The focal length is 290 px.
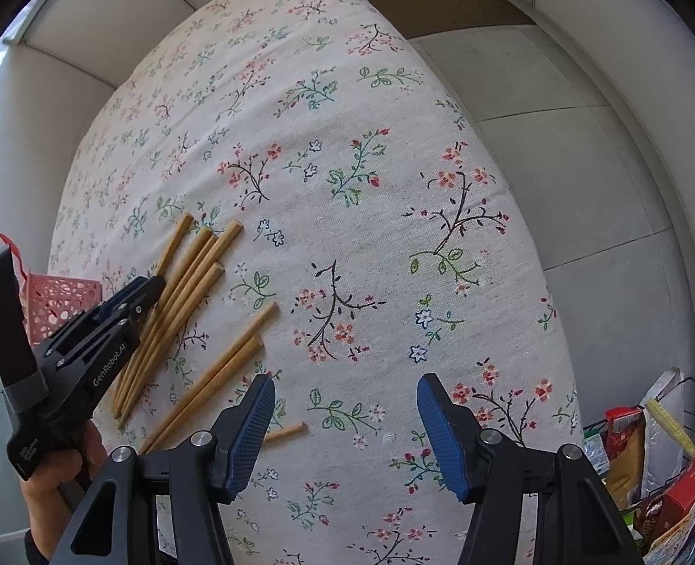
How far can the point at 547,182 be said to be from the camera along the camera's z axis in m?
0.412

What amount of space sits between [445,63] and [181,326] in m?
0.696

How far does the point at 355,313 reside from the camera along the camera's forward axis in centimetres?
15.7

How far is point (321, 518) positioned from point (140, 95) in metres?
0.563

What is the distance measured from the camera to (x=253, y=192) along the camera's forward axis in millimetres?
186

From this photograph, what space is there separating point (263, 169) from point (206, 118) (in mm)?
115

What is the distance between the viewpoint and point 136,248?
8.96 inches

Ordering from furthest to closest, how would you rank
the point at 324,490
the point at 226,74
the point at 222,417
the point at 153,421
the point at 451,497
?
the point at 226,74 > the point at 153,421 > the point at 324,490 > the point at 451,497 > the point at 222,417

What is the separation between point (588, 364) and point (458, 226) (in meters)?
0.446

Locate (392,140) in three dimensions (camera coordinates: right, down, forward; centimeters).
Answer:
(2.6, -8.5, 15.9)

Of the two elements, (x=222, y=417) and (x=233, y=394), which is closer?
(x=222, y=417)

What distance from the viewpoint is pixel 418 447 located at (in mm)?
138

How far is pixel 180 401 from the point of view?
18.8 centimetres

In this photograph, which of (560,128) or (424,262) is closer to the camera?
(424,262)

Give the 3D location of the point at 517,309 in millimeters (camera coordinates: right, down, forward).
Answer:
(86, 12, 130)

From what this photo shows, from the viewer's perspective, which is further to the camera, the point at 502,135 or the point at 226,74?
the point at 502,135

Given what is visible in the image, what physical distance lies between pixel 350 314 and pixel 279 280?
1.93 inches

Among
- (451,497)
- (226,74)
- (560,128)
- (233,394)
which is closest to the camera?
(451,497)

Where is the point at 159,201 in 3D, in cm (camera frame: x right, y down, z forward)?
(-17.3, -7.8, 22.3)

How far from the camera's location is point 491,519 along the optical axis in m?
0.042

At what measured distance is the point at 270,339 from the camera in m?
0.171

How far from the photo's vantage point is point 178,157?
8.92 inches

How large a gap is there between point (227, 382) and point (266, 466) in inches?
2.51
